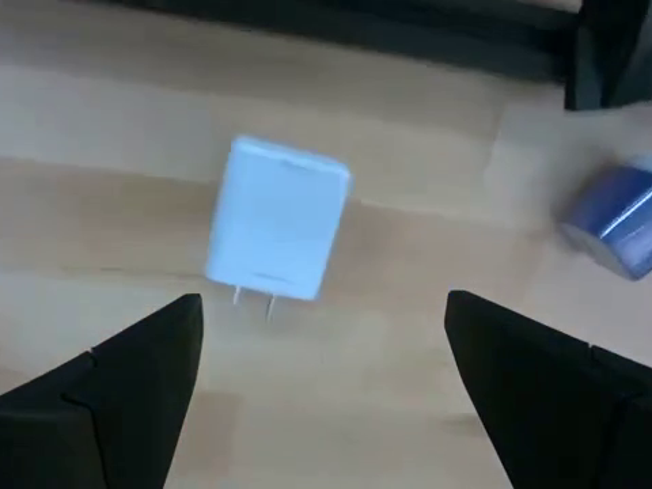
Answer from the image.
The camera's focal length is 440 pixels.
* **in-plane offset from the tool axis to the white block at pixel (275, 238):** left by 0.7 inches, up by 0.3 inches
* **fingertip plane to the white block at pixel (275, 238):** 1.3 inches
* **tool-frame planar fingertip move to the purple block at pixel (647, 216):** right by 4.2 inches, up by 0.5 inches
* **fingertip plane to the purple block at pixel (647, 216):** 1.7 inches
